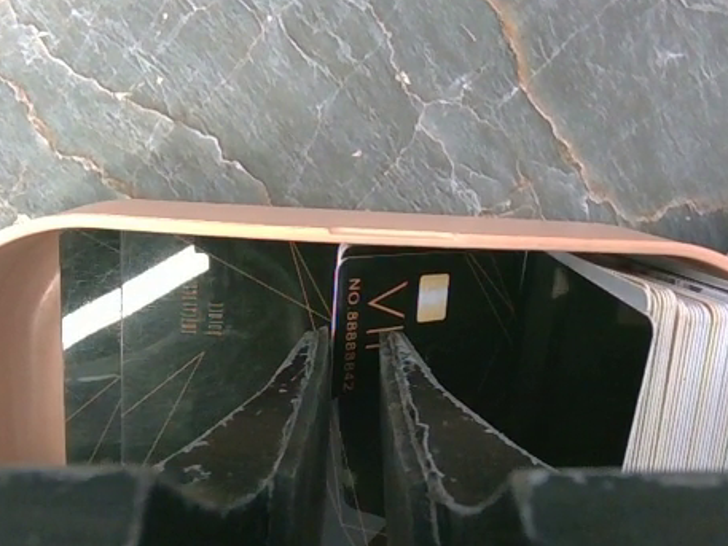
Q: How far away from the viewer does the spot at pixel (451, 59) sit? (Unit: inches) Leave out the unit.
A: 6.8
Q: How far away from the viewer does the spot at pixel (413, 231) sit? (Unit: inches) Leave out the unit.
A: 5.4
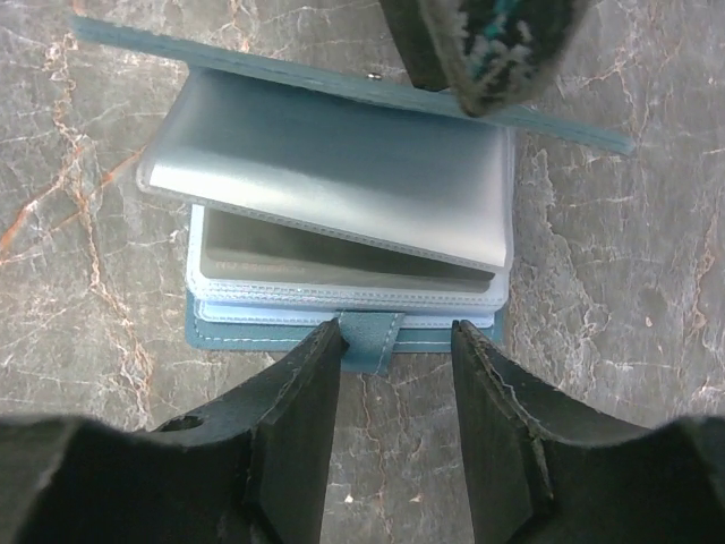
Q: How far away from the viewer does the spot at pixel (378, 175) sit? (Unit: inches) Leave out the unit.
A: 4.8
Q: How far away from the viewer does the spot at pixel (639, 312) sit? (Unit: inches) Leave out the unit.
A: 7.0
